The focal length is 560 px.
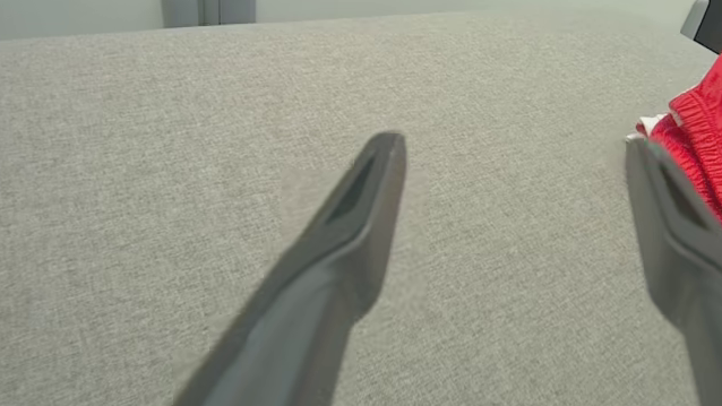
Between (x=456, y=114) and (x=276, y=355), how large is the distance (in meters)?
0.295

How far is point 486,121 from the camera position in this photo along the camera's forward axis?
1.136 feet

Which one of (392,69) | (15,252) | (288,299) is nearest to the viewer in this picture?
(288,299)

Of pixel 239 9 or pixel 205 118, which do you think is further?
pixel 239 9

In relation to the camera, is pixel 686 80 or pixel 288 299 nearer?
pixel 288 299

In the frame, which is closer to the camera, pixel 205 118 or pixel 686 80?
pixel 205 118

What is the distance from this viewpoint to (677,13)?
1097 millimetres

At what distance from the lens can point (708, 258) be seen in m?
0.068

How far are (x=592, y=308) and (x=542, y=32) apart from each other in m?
0.315

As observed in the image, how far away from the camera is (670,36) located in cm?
52.9

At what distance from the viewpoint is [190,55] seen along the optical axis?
1.241 ft

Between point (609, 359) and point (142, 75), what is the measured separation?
297mm

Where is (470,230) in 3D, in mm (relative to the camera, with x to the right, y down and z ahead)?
(54, 14, 277)

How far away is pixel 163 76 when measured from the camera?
352 millimetres

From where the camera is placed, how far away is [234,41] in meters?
0.404

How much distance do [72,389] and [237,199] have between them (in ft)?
0.318

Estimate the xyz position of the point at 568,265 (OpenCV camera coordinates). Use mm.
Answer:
(102, 32, 267)

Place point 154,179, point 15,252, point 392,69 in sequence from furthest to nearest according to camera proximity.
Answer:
point 392,69 > point 154,179 > point 15,252

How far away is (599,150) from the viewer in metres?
0.340

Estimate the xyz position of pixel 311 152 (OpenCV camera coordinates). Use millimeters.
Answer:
(-25, -27, 305)

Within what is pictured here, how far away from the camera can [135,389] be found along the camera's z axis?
21.3cm

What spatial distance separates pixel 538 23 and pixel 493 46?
0.098 m

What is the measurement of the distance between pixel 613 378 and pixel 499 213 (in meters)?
0.097
